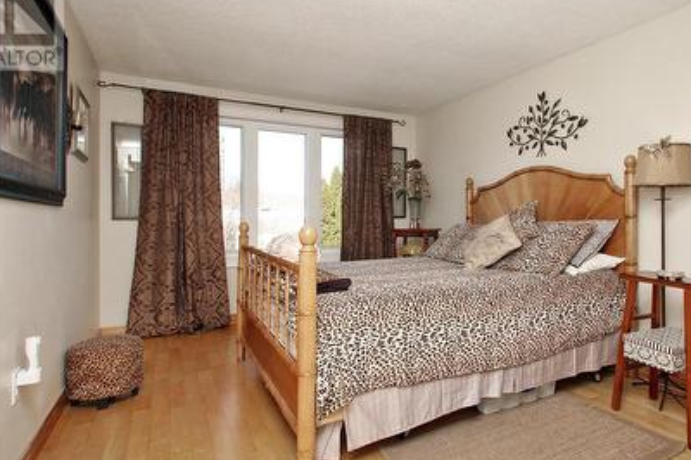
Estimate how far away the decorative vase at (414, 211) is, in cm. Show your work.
Edges: (415, 198), (416, 228)
True span: about 37.2 cm
Span in the image = sqrt((416 - 415)^2 + (228 - 198)^2) = 30 px
Focal length: about 420 px
Depth = focal length * true span / span in the image = 420 * 37.2 / 30 = 520.8 cm
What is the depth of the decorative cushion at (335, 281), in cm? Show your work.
Edges: (316, 283), (352, 283)
True span: about 17.6 cm
Span in the image = 352 - 316 = 36 px
Depth = focal length * true span / span in the image = 420 * 17.6 / 36 = 205.3 cm
